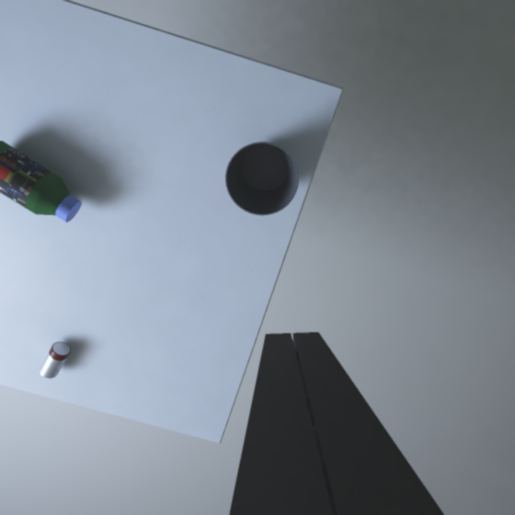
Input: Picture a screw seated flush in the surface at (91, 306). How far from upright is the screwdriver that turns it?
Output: 0 deg
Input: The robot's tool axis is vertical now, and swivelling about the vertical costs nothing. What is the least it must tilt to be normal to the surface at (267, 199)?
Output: 82 deg
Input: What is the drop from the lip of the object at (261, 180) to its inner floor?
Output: 2.6 in
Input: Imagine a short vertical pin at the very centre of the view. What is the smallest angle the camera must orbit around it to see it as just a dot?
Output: 24 deg
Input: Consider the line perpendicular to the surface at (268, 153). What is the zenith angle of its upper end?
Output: 0 deg
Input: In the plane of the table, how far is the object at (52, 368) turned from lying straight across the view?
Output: 57 deg
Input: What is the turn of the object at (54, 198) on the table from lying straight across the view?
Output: 35 deg
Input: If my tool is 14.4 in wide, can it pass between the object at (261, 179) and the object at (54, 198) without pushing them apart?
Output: no
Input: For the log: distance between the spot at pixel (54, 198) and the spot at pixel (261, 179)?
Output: 9.2 in
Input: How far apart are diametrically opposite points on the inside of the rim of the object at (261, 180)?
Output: 2.7 in
